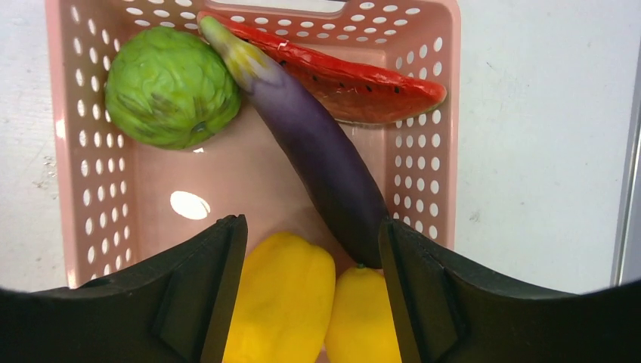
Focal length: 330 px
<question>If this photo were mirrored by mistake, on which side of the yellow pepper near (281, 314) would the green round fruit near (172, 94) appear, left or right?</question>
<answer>Right.</answer>
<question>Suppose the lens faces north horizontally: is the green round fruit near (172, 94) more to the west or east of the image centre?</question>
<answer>West.</answer>
